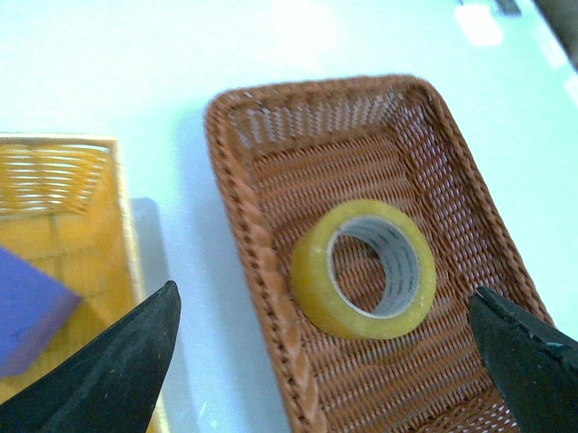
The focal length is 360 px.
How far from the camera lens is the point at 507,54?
1.793ft

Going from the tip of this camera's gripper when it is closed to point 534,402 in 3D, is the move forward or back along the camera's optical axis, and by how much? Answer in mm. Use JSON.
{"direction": "back", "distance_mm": 24}

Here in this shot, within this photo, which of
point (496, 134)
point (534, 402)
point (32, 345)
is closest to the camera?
point (534, 402)

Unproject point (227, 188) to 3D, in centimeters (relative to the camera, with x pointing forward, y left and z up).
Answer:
(26.5, 4.5, 2.3)

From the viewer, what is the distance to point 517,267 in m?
0.316

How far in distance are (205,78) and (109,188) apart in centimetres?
17.9

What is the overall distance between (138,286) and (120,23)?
298 mm

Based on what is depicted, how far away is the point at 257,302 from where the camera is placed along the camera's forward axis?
0.792 feet

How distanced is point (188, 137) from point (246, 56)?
131 mm

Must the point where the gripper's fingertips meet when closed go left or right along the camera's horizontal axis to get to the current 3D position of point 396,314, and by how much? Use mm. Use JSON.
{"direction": "right", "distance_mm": 71}

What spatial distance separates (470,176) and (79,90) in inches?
14.60

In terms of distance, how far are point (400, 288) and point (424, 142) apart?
0.162 m

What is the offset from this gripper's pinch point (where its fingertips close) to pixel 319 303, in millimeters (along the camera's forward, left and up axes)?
(158, -13, -38)

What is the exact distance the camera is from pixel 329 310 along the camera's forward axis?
0.254 m

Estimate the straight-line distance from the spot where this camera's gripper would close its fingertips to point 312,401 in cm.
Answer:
16.9

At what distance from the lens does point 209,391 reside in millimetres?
268

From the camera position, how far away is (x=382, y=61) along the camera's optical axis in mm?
461

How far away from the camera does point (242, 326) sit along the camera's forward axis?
0.954 ft

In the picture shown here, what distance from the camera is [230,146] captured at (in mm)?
290

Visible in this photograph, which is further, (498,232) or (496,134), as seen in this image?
(496,134)

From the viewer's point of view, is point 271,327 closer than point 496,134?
Yes

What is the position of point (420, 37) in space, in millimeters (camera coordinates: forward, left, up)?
(503, -186, 259)

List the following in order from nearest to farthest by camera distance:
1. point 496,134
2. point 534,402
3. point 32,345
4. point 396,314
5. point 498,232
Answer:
point 534,402, point 32,345, point 396,314, point 498,232, point 496,134

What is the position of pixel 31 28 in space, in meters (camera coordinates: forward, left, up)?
(0.340, 0.245, 0.183)

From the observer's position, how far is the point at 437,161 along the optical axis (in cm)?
36.3

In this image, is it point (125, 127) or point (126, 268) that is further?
point (125, 127)
